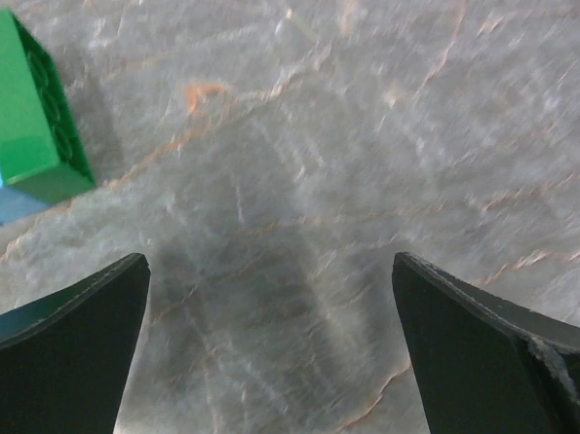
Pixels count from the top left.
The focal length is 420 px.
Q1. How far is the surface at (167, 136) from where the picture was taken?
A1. 17.0 centimetres

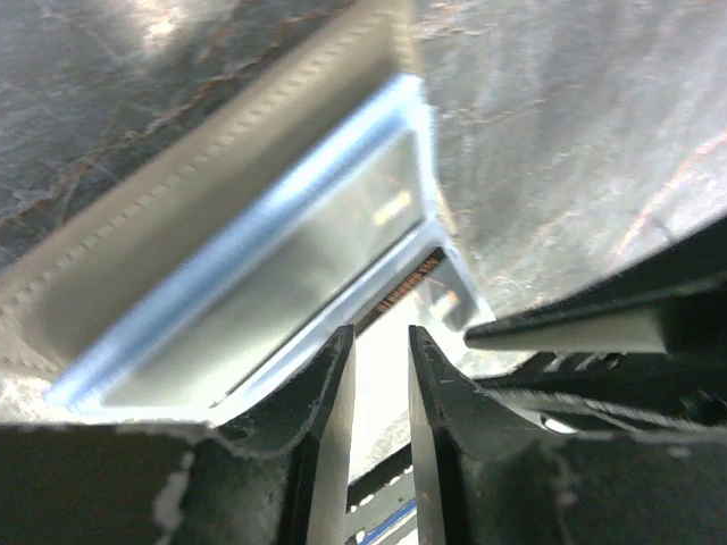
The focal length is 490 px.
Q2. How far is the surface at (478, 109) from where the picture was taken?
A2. 15.2 centimetres

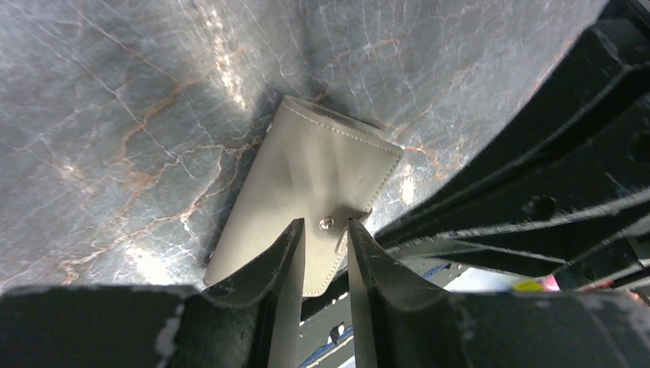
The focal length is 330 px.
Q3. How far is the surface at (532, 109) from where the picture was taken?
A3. 11.6 centimetres

